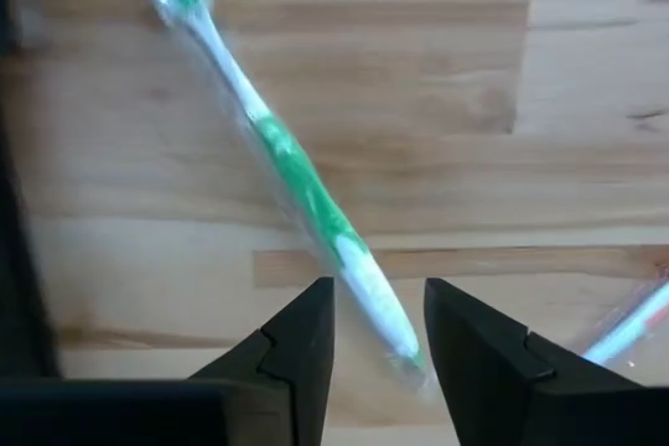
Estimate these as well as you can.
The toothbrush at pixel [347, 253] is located 0.047 m from the end effector's fingertips.
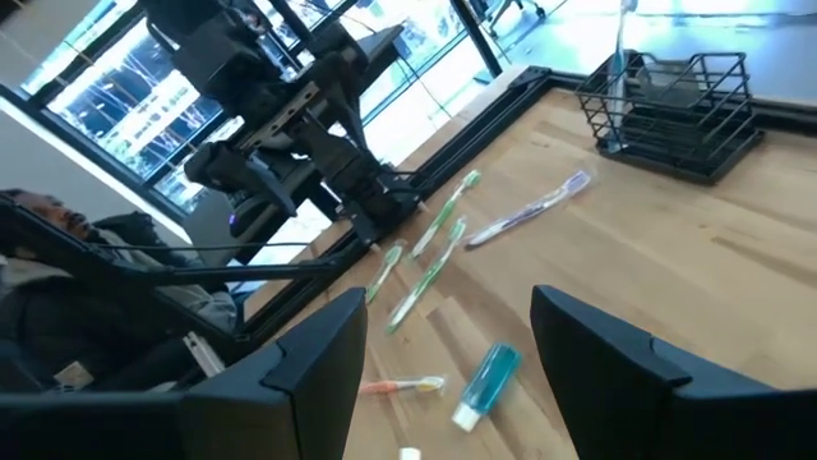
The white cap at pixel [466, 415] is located 0.330 m from the end effector's fingertips.
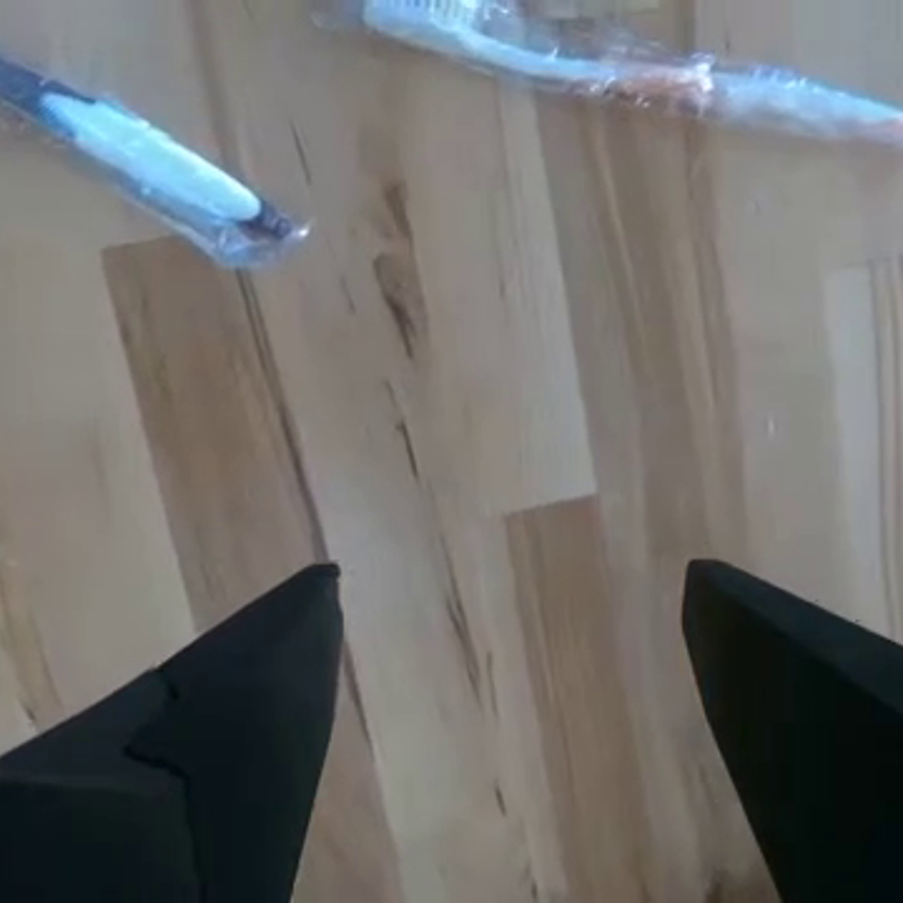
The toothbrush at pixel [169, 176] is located 0.174 m from the end effector's fingertips.
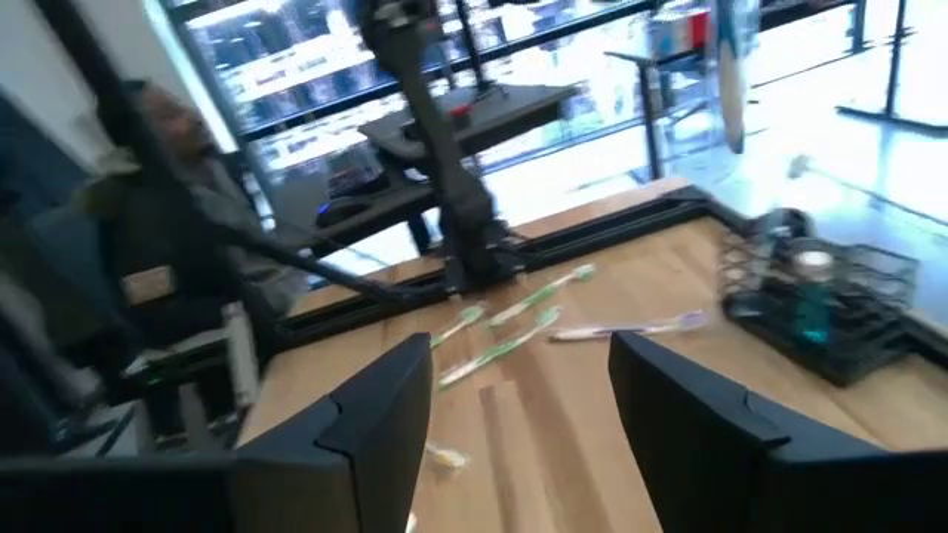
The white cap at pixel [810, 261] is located 0.438 m from the end effector's fingertips.
